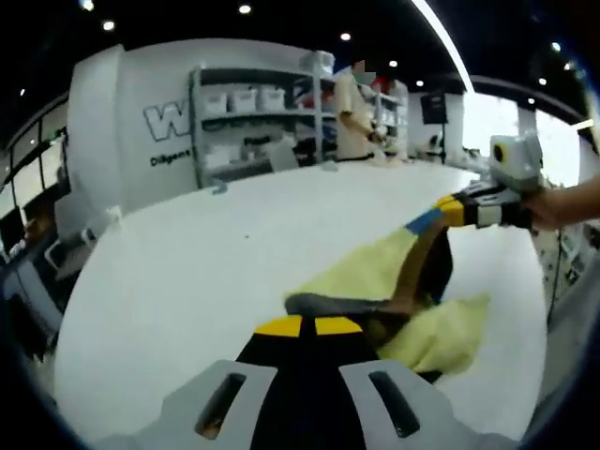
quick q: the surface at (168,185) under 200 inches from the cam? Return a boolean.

true

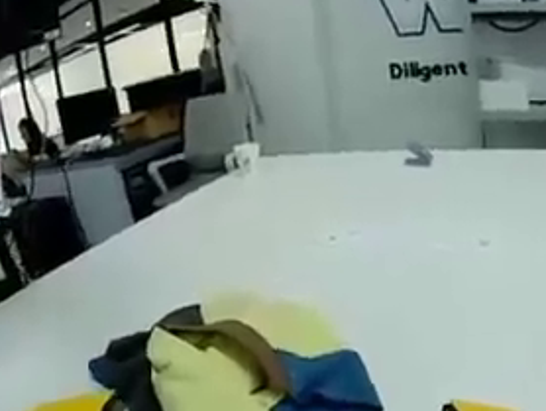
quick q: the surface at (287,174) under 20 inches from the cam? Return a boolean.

false

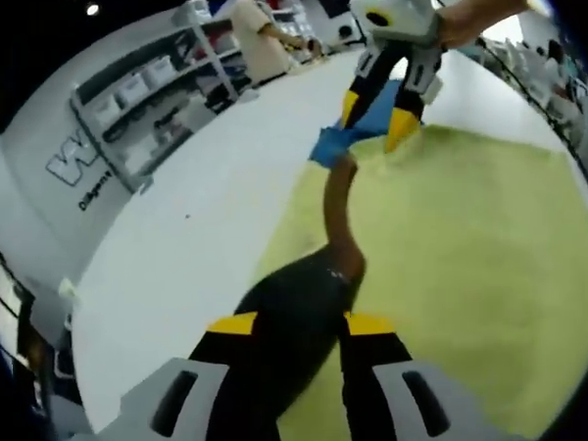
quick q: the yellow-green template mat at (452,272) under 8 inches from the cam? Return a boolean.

true

